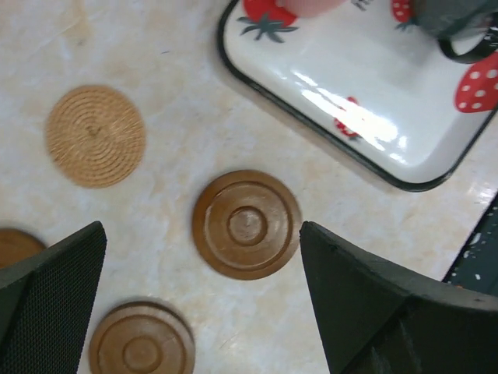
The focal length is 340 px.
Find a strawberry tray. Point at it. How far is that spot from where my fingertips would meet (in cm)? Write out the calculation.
Where the fingertips would meet: at (202, 230), depth ≈ 14.9 cm
Strawberry tray: at (348, 66), depth ≈ 32.7 cm
Forward = object depth - fingertip depth = 32.7 - 14.9 = 17.8 cm
Right of the fingertips ≈ 14.3 cm
Down from the fingertips ≈ -13.7 cm
Total distance = √(forward² + right² + down²) = √(17.8² + 14.3² + (-13.7)²) = 26.6 cm
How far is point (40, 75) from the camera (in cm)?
33.2
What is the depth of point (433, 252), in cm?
34.1
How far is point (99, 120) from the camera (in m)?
0.33
